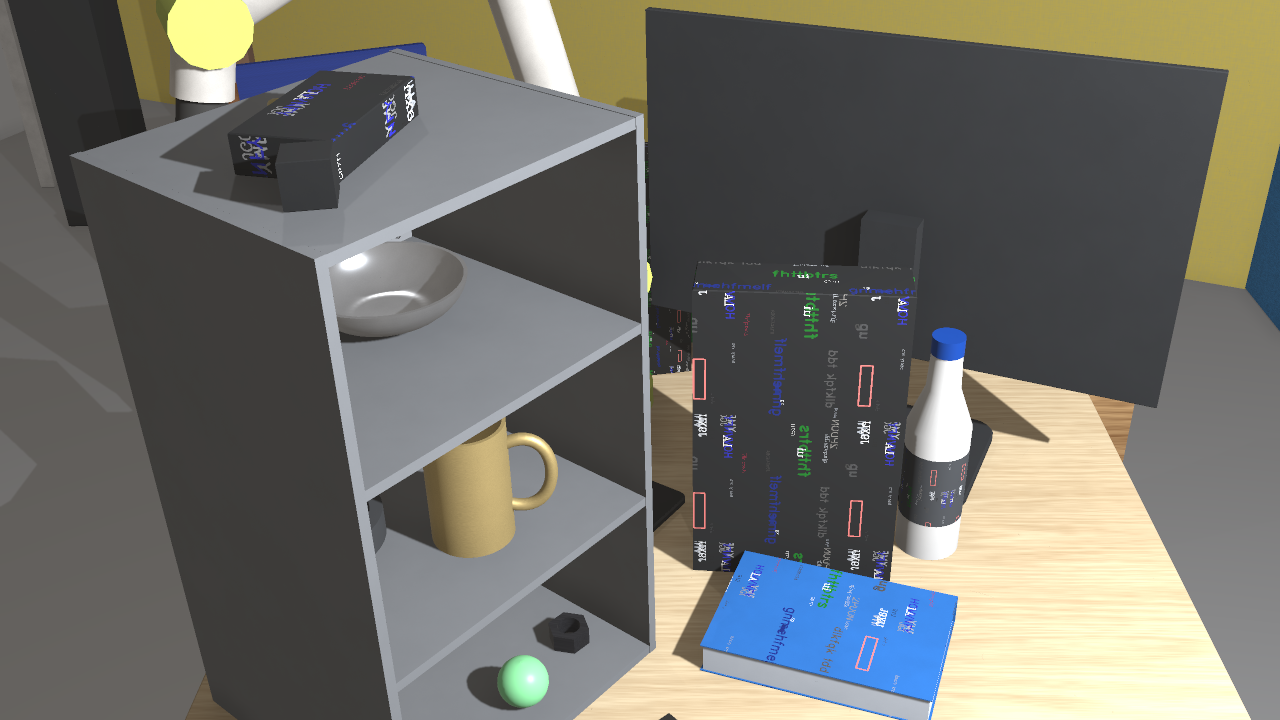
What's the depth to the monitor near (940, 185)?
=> approx. 123 cm
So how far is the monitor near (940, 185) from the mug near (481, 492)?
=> approx. 55 cm
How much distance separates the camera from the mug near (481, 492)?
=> approx. 97 cm
